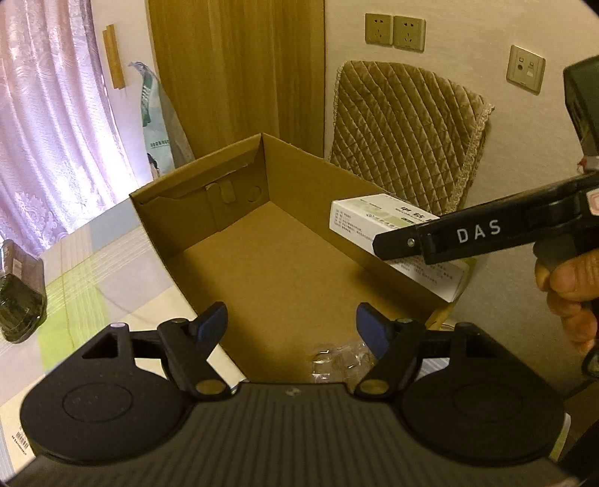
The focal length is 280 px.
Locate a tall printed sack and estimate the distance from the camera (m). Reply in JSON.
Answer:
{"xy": [157, 124], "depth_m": 0.334}

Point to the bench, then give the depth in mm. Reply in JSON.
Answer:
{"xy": [93, 270], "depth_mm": 378}

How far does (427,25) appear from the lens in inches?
17.67

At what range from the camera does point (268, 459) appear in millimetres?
39

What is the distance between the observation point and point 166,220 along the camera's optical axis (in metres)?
0.35

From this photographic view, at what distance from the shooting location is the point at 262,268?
0.38m

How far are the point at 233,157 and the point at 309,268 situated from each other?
0.610 feet

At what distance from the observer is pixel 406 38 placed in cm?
51.0

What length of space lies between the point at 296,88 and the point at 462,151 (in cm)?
47.2

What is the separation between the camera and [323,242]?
0.41 m

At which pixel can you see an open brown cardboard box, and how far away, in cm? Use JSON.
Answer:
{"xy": [261, 262], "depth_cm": 38.4}

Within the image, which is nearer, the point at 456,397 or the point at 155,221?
the point at 456,397

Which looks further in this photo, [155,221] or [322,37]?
[322,37]

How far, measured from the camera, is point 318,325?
0.31 metres

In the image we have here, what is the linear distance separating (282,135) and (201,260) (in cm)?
51.2

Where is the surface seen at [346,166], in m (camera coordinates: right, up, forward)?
(0.155, 0.211, 0.794)

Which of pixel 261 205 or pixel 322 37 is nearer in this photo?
pixel 261 205

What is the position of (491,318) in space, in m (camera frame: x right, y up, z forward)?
(0.652, -0.261, 0.721)

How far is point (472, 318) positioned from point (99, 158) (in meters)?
1.70

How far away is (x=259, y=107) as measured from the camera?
65.4 cm
